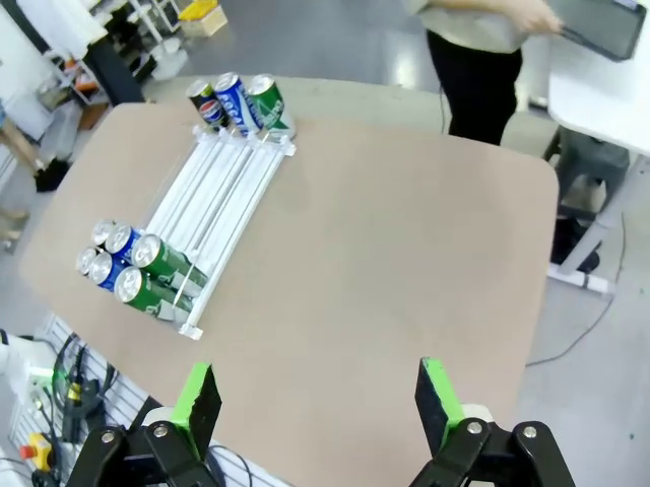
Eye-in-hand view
Input: Could you tell me how far apart the spot at (67, 17) and the spot at (492, 299) really are? Answer in a sentence.
Output: The spot at (67, 17) and the spot at (492, 299) sit about 8 ft from each other.
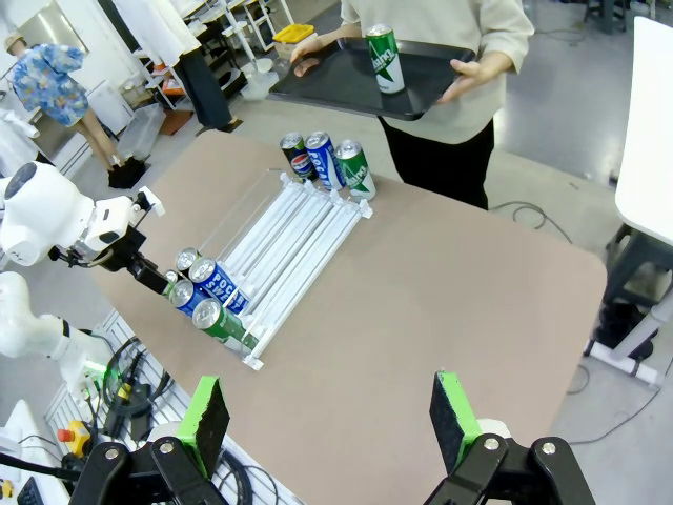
Input: Could you tell me how far apart the spot at (258, 382) and the spot at (632, 469) really are? Answer in a sentence.
Output: The spot at (258, 382) and the spot at (632, 469) sit about 5 ft from each other.
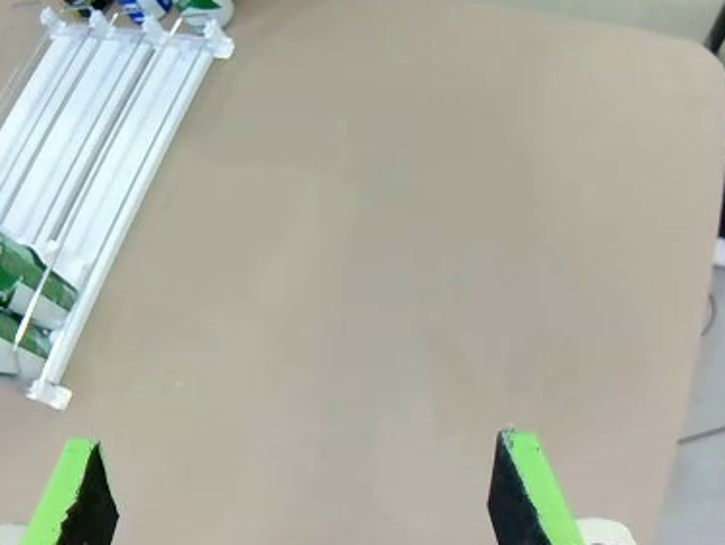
Input: Could you tell me how far apart the spot at (559, 462) and the spot at (90, 16) really are? Answer in a sentence.
Output: The spot at (559, 462) and the spot at (90, 16) sit about 2 ft from each other.
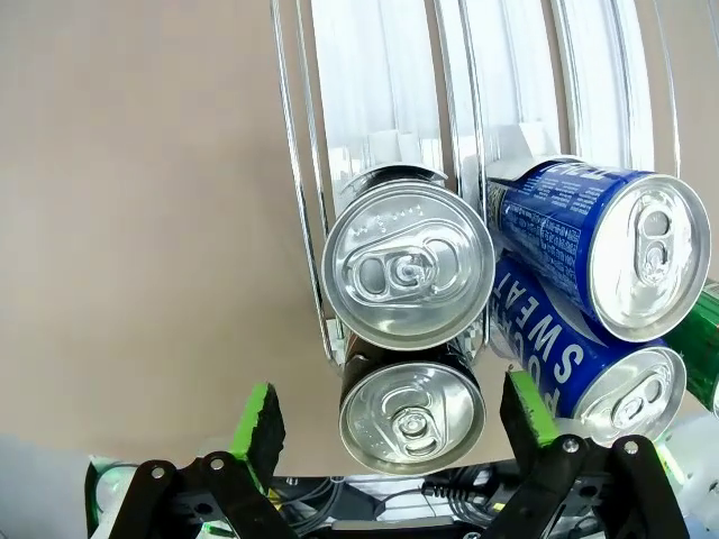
Input: Could you tell me how far apart the spot at (27, 157) and the spot at (389, 124) really are? Answer in a sentence.
Output: The spot at (27, 157) and the spot at (389, 124) sit about 1 ft from each other.
